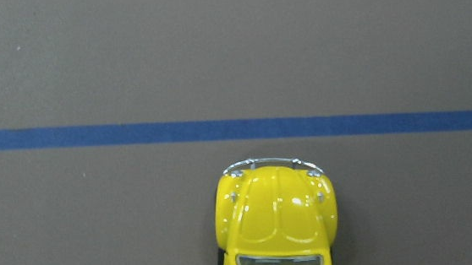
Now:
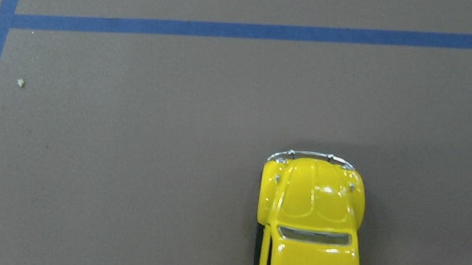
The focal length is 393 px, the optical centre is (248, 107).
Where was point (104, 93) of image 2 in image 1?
[12, 228]
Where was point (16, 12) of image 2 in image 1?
out of view
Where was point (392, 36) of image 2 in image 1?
[372, 114]
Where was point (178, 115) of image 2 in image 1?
[111, 250]
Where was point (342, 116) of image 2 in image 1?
hidden
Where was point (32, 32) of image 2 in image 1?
out of view
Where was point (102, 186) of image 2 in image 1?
out of view
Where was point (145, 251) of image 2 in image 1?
out of view
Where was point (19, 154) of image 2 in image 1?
out of view
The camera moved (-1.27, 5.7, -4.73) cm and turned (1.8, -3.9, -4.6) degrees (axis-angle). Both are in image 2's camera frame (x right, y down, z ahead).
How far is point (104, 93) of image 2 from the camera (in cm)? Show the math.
Same point in image 1: (12, 228)
Lens distortion: small
With the camera's turn undone = (12, 228) rotated by (-1.8, 3.9, 4.6) degrees = (36, 219)
Disparity in y = 219 - 93 = 126 px
Pixels from centre = 219 - 107 = 112 px
Depth = (focal length · move down - pixels from centre · move ahead) / disparity = (393 · 5.7 - 112 · (-4.73)) / 126 = (2240.1 - (-529.76)) / 126 = 2769.86 / 126 = 22.0 cm
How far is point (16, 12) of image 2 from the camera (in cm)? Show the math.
Same point in image 1: out of view, so can't triangulate
Depth by eye ≈ 23.8 cm
